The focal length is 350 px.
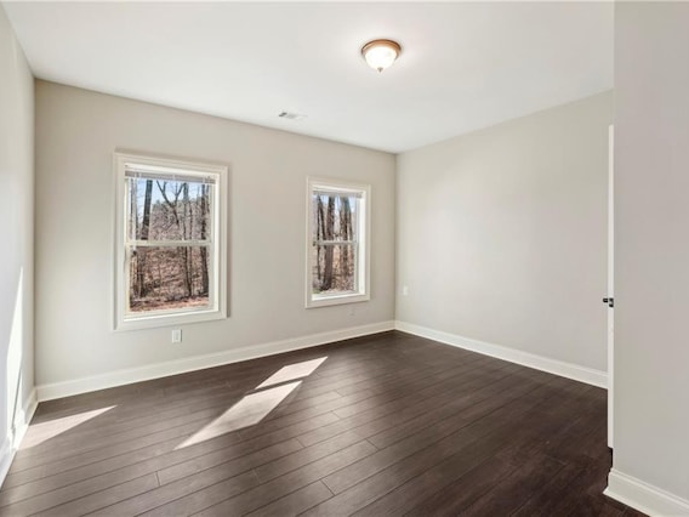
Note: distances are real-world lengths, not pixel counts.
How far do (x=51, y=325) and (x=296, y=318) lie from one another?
2.35 m

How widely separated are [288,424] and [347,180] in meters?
3.24

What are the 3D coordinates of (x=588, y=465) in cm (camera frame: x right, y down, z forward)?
(143, 121, 207)

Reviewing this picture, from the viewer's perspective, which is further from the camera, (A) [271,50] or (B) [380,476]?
(A) [271,50]

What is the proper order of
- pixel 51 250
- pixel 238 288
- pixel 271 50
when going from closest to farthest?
pixel 271 50 < pixel 51 250 < pixel 238 288

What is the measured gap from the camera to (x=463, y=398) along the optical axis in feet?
9.81

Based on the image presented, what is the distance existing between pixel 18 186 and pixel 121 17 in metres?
1.31

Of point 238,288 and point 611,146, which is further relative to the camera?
point 238,288

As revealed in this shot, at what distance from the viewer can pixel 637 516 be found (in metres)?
1.68

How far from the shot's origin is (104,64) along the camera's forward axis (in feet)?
8.88

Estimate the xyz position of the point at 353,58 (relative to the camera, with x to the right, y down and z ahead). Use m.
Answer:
(0.07, -1.47, 2.62)

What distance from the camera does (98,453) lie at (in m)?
2.21

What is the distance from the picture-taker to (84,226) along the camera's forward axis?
10.2 feet

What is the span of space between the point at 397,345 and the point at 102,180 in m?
3.64

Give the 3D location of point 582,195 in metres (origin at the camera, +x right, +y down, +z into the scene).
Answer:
(2.26, -0.59, 3.35)

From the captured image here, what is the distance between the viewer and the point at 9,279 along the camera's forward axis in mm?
2174

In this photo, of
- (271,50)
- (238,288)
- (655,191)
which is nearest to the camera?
(655,191)

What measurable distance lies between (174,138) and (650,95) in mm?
3690

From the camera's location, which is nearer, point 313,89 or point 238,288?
point 313,89

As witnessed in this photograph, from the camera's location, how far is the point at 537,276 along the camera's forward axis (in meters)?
3.71

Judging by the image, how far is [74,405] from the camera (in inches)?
113

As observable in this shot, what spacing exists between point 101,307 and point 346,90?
294cm

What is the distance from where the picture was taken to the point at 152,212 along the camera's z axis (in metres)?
3.55
